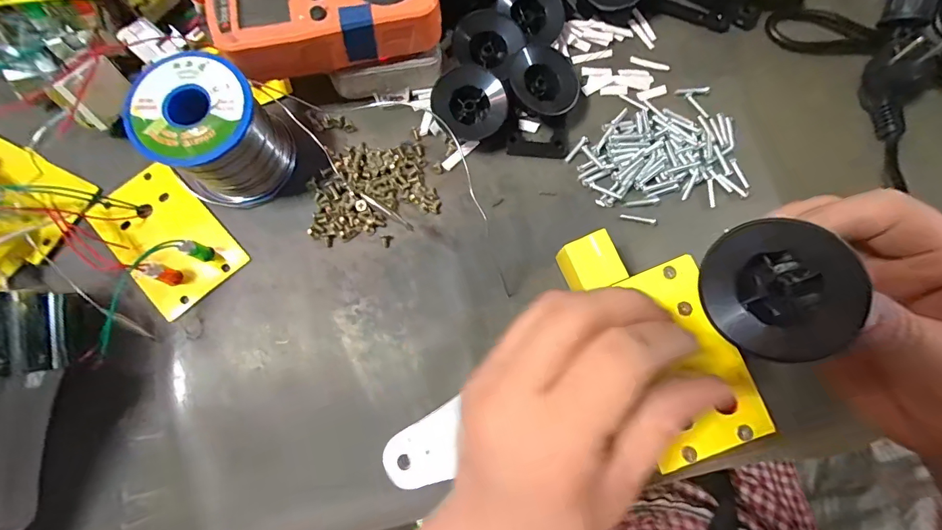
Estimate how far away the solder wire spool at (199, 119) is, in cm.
24.9
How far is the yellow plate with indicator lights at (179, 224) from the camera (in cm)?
25.2
